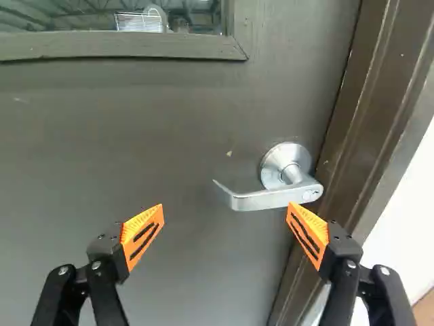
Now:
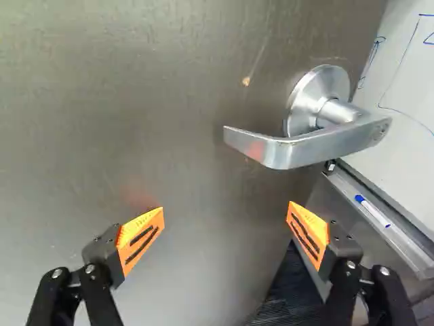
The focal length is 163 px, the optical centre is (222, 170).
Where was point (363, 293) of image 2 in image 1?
on the gripper
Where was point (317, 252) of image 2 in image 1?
on the gripper
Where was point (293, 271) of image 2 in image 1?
hidden
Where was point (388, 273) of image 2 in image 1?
on the gripper
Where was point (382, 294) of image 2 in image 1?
on the gripper
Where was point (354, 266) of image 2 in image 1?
on the gripper
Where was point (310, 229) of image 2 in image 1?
on the gripper
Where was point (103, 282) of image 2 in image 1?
on the gripper
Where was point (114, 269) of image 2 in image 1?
on the gripper
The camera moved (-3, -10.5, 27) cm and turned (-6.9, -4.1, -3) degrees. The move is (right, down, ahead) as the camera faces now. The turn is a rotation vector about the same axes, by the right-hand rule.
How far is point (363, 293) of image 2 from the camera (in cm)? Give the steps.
Same point in image 1: it moves with the camera, so can't triangulate
Depth by eye ~ 10.2 cm
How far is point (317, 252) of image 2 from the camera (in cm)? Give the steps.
Same point in image 1: it moves with the camera, so can't triangulate
Depth by eye ~ 12.4 cm
